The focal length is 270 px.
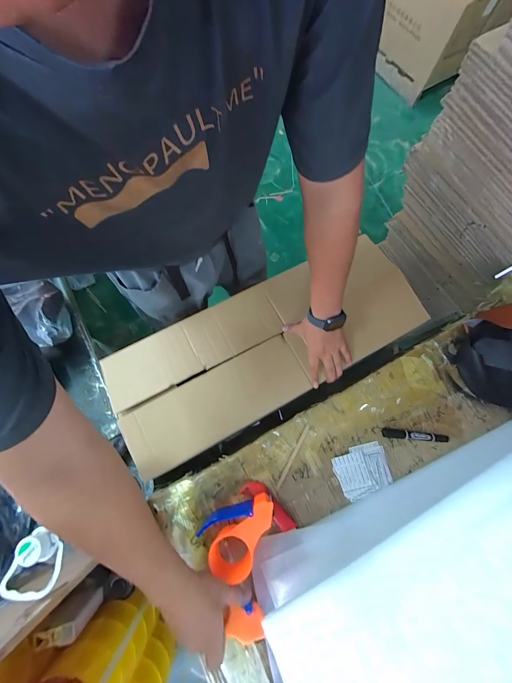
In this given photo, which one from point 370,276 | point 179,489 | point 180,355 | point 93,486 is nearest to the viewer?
point 93,486

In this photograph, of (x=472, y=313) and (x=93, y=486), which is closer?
(x=93, y=486)

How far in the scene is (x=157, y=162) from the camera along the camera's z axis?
0.245 m

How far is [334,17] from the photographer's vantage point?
207mm

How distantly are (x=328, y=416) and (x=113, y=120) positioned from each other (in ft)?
1.990

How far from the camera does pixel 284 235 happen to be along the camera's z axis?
160.8 cm

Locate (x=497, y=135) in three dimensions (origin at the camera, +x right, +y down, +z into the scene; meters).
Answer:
(0.526, -0.448, 0.588)

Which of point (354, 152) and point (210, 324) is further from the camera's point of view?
point (210, 324)

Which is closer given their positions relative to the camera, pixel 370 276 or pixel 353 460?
pixel 353 460

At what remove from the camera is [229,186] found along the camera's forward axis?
13.12 inches

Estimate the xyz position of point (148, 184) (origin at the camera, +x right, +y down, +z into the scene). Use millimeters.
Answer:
(-114, -167, 287)

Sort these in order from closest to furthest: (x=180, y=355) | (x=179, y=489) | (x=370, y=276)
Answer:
(x=179, y=489) → (x=180, y=355) → (x=370, y=276)

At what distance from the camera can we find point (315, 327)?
1.963ft

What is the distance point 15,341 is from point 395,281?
0.768 meters

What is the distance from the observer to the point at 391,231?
1030 millimetres

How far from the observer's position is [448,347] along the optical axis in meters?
0.665

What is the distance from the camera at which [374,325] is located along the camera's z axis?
71.2cm

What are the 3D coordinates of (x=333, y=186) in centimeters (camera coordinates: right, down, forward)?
(10.1, -20.2, 35.3)

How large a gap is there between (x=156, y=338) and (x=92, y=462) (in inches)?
15.98

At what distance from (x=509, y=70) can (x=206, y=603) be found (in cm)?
106.4

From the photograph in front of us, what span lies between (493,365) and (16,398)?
0.852 meters

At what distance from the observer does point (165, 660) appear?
1.720 feet

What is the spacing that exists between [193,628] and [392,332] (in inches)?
26.93
